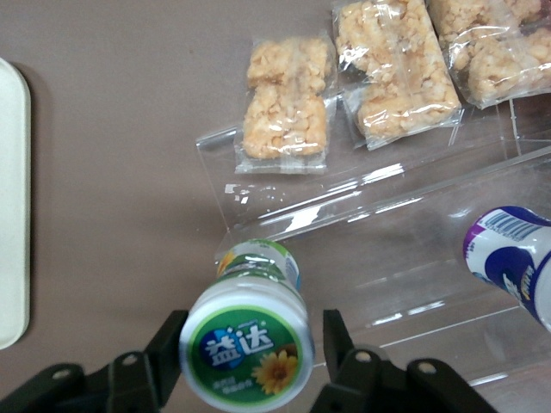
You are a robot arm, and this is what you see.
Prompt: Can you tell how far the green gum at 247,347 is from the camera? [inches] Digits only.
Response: 5.0

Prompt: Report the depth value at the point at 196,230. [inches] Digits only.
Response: 11.7

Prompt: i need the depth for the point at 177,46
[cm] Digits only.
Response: 27.4

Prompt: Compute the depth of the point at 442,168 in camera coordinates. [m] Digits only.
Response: 0.284

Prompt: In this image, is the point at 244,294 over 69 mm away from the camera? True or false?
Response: True

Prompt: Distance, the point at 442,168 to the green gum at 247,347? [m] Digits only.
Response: 0.235

